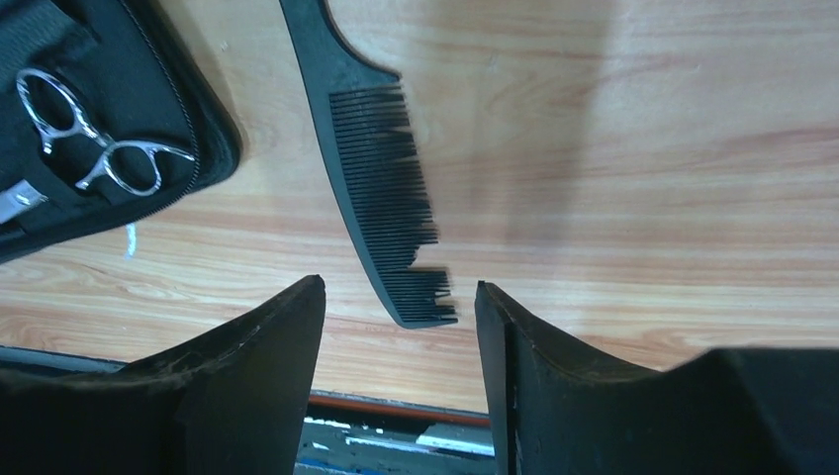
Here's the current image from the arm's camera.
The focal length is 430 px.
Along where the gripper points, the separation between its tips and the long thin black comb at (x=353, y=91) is 4.3 centimeters.
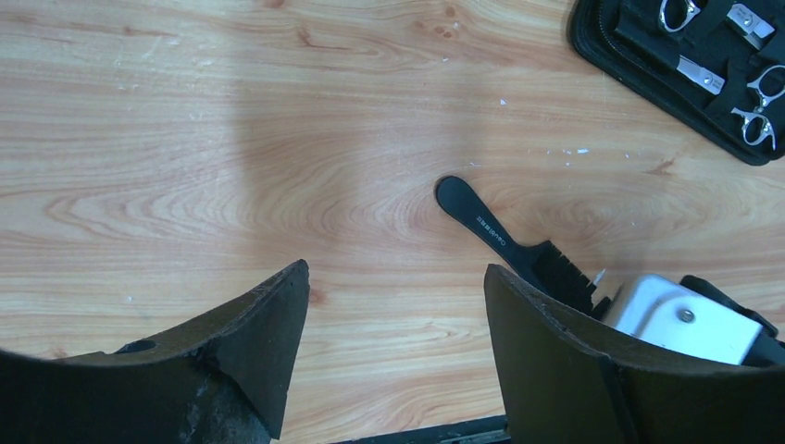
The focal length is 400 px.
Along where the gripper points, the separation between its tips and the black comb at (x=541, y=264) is 7.4 centimeters.
